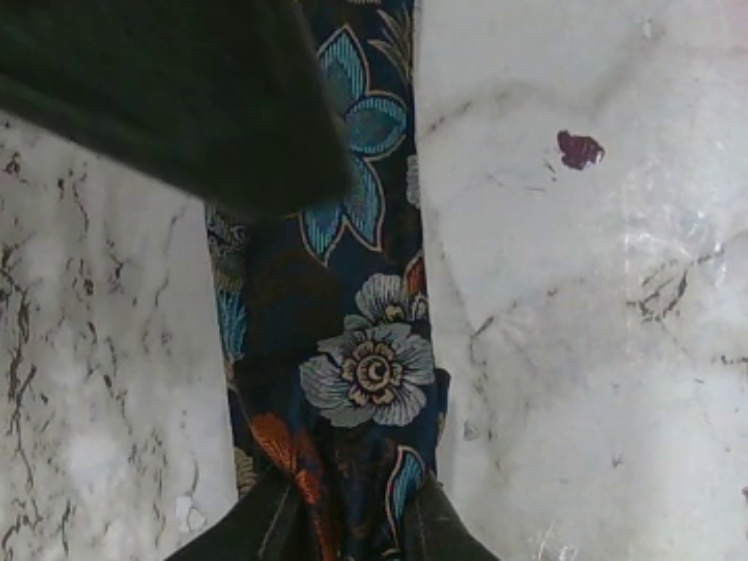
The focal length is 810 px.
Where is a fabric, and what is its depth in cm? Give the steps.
Position in the image: (336, 386)
Endpoints: (218, 301), (425, 289)
Span in the image = √((425 − 218)² + (301 − 289)²) = 207 px
True span ≈ 3.9 cm
Distance from the camera = focal length × true span / span in the image = 810 × 3.9 / 207 = 15.3 cm
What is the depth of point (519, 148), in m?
0.163
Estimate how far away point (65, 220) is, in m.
0.164
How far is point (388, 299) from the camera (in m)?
0.148
